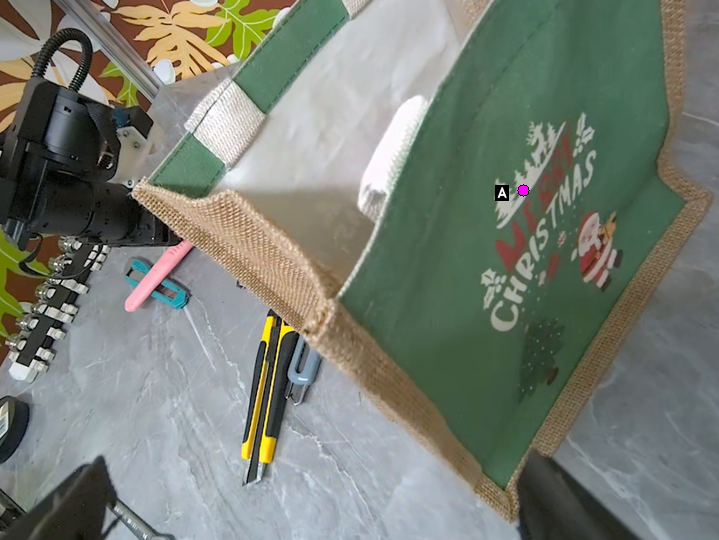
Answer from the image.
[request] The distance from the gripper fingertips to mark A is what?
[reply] 6.5 inches
